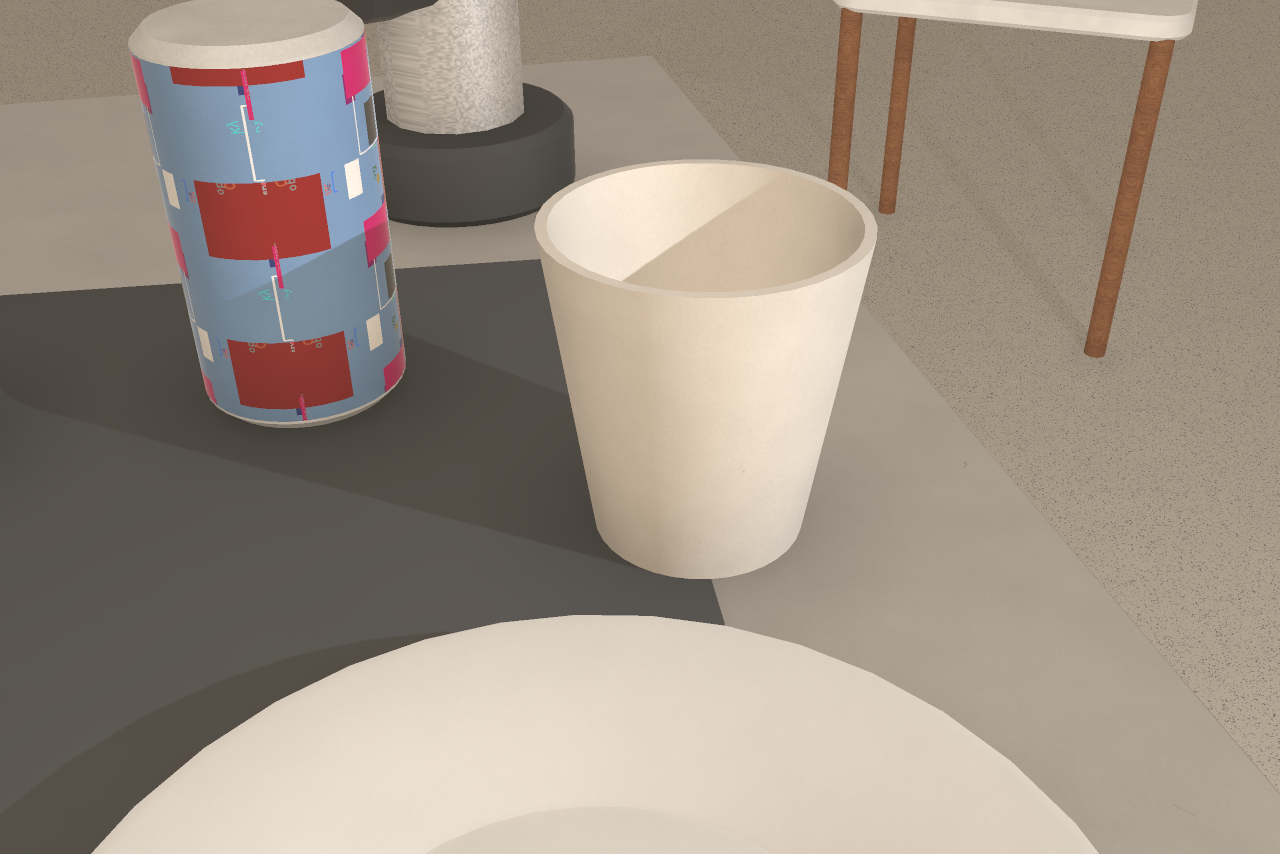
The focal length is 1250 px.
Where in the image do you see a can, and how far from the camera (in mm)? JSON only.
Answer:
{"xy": [274, 203], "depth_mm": 356}

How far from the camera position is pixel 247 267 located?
36.6 centimetres

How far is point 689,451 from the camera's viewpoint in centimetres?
30.7

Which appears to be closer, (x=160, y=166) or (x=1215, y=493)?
(x=160, y=166)

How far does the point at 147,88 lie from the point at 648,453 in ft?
0.57

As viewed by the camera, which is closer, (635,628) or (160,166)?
(635,628)

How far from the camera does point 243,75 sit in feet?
1.10

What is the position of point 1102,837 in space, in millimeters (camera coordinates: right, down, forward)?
(98, 87, 266)

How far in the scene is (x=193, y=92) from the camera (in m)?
0.34

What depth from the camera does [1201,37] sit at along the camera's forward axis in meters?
3.02

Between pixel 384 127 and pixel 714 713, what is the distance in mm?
349

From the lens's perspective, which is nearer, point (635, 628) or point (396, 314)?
point (635, 628)

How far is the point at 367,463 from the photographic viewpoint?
1.260ft

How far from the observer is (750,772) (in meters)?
0.27

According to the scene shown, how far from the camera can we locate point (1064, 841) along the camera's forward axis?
0.790 feet

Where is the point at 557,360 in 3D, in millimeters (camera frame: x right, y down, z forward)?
(-29, -23, 437)

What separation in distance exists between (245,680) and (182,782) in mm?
53

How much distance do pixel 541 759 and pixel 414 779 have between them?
0.090 ft
